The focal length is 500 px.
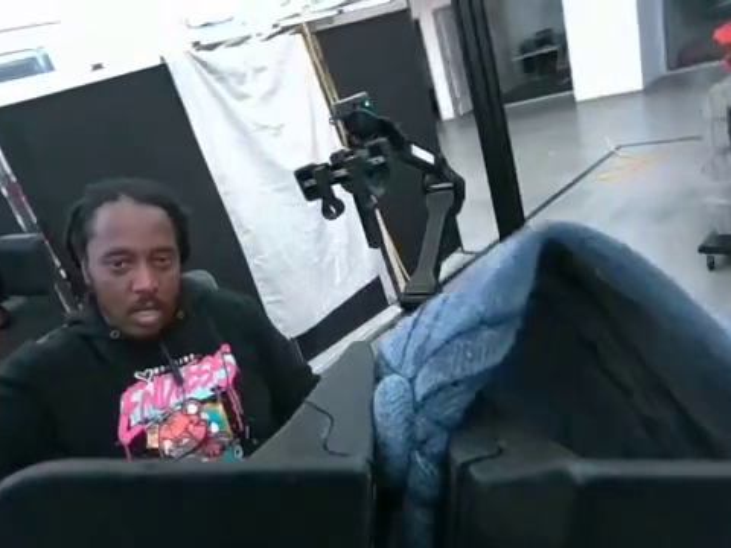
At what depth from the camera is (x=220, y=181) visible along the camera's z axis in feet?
7.250

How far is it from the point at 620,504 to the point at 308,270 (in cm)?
256.5

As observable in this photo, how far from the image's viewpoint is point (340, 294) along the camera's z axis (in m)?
2.737

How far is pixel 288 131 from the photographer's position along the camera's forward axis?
243.6 centimetres

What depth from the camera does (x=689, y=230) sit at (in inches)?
127.39

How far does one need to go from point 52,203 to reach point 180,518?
2.129 metres

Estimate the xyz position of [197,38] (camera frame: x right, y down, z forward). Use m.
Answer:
(-0.770, -1.074, 2.185)

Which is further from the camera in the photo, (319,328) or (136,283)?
(319,328)

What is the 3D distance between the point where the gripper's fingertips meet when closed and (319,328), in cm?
254.3

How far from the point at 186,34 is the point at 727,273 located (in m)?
2.976

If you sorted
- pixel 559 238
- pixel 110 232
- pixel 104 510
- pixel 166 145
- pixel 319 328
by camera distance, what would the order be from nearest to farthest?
1. pixel 104 510
2. pixel 559 238
3. pixel 110 232
4. pixel 166 145
5. pixel 319 328

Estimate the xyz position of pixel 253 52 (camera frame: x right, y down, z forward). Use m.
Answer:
(-0.543, -1.069, 2.332)

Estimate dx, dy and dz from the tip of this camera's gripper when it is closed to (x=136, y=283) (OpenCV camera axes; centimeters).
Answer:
(-32.3, -0.5, 55.3)

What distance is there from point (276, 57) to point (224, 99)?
1.305ft

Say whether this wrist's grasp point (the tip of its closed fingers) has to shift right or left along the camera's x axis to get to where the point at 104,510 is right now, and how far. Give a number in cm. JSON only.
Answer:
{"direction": "left", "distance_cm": 2.1}

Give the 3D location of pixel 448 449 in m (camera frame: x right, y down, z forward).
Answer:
(0.011, 0.023, 0.064)

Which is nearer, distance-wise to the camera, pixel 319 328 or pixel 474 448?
pixel 474 448

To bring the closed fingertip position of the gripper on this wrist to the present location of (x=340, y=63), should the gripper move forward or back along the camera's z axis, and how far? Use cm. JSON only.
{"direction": "forward", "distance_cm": 256.6}

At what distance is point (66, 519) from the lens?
3.3 centimetres

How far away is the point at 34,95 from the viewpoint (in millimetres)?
1731

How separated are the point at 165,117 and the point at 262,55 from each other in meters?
0.621

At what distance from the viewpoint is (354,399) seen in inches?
2.96

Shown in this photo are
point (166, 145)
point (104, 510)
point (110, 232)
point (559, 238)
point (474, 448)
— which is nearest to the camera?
point (104, 510)

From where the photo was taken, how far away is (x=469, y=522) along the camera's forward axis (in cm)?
5.7

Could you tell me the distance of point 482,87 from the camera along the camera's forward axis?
742mm

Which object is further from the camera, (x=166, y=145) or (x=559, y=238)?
(x=166, y=145)

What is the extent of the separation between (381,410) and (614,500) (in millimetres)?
42
